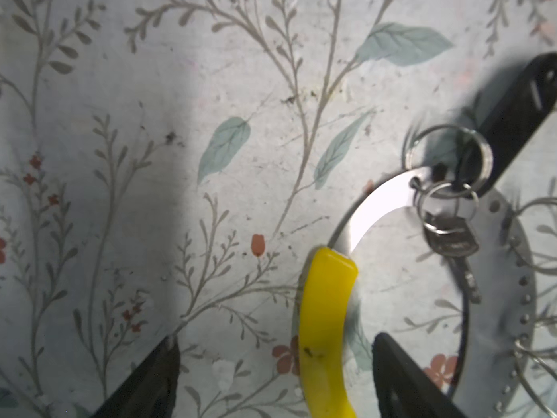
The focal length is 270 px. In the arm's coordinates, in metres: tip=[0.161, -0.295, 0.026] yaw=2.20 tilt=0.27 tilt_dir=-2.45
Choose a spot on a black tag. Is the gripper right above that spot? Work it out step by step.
Black tag: pixel (517, 109)
Where the gripper would land: (273, 323)
Error right in the image ≈ 0.078 m
Error up in the image ≈ 0.077 m
Image right, in the arm's axes = (cos(yaw), sin(yaw)) = (cos(2.20), sin(2.20)) = (-0.589, 0.808)
Image up, in the arm's axes = (-sin(yaw), cos(yaw)) = (-0.808, -0.589)
Move = error right * image right + error up * image up = 0.078 * (-0.589, 0.808) + 0.077 * (-0.808, -0.589) = (-0.108, 0.018) m
Target = tip + move = (0.161, -0.295) + (-0.108, 0.018) = (0.053, -0.277) m
Length of the move = sqrt((-0.108)^2 + 0.018^2) = 0.109 m
Lined up (within 0.02 m)? 0.109 >= 0.02, so no
